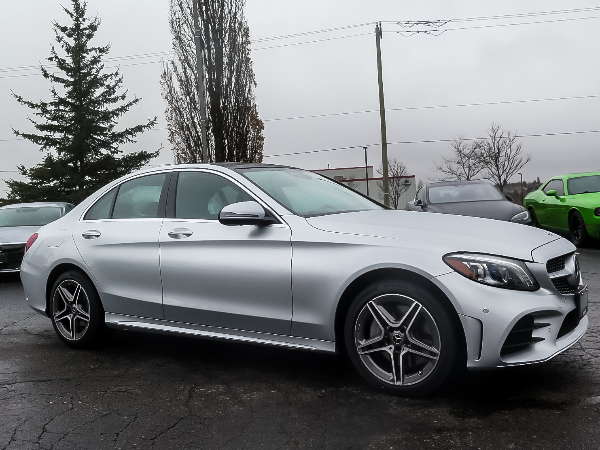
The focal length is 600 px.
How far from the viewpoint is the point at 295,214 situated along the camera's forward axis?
402 centimetres

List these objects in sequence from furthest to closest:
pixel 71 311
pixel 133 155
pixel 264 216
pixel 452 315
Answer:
pixel 133 155 → pixel 71 311 → pixel 264 216 → pixel 452 315

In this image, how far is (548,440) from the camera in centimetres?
287

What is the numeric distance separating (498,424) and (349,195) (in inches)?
89.8

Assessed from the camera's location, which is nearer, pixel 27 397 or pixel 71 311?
pixel 27 397

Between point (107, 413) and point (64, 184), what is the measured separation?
28.4 meters

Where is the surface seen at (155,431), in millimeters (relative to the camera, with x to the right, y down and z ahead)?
(-777, 1109, 3214)

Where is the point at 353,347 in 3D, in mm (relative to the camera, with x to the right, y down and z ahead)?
(326, 745, 3639)

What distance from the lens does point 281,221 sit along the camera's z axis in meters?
3.98

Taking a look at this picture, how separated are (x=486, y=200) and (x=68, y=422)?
8790 mm

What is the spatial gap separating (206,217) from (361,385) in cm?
163

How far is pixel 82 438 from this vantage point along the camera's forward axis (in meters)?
3.14

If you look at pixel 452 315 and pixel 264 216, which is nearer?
pixel 452 315

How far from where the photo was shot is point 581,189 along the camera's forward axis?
1202 cm

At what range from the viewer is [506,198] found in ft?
37.1

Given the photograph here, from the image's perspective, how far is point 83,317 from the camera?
5.02m

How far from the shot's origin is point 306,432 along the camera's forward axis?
3.11 m

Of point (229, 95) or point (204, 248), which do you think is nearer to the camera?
point (204, 248)

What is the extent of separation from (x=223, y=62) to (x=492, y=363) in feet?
79.4

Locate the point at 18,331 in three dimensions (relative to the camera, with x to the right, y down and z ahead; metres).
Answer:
(-2.88, 1.09, 6.10)

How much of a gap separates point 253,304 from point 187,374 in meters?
0.78

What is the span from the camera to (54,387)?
409cm

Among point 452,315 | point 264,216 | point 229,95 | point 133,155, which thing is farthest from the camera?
point 133,155
